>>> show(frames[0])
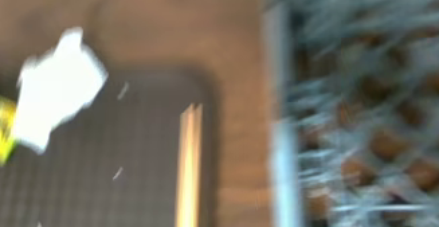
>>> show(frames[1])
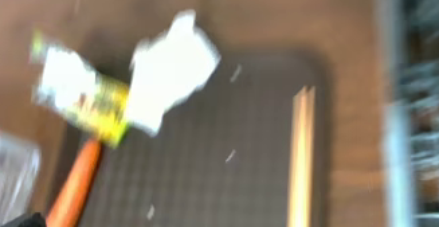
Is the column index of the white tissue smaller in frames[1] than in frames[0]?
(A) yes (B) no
B
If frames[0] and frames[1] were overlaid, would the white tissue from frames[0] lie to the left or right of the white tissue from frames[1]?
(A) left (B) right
A
